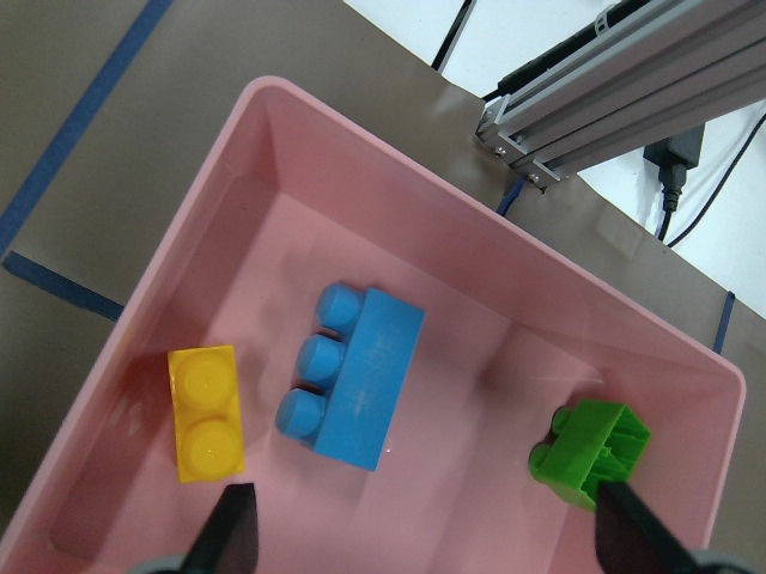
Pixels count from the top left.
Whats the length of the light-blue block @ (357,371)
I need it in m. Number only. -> 0.094
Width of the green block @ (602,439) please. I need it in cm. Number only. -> 5.8
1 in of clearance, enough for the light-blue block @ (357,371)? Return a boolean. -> False
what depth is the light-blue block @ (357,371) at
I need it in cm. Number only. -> 30.6
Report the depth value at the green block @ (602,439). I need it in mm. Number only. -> 342
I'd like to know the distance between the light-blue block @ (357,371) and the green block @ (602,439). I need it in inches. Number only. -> 6.3
